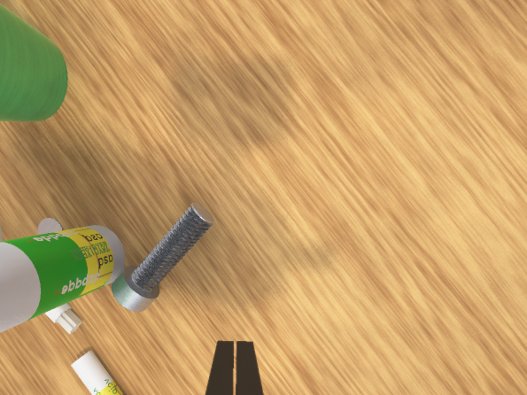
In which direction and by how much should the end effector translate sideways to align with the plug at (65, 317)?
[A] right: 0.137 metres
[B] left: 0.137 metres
[B] left: 0.137 metres
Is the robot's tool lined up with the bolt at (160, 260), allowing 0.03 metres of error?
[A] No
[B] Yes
[A] No
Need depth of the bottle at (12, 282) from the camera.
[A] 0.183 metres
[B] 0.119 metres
[A] 0.183 metres
